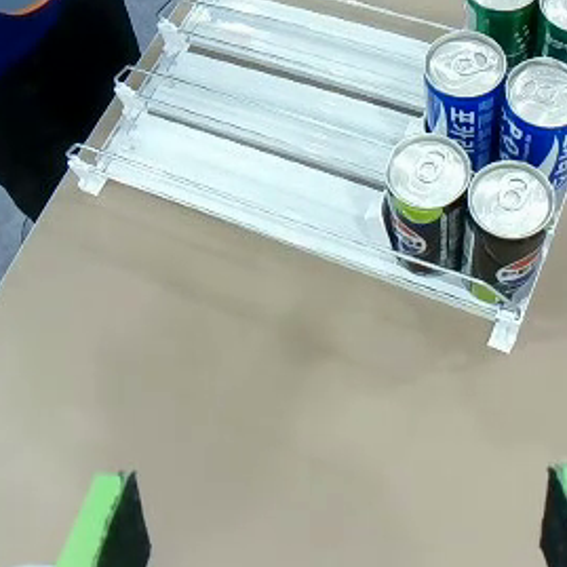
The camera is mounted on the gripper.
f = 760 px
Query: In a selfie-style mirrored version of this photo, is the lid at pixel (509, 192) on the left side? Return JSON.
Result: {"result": "yes"}
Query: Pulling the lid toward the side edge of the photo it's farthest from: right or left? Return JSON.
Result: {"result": "left"}
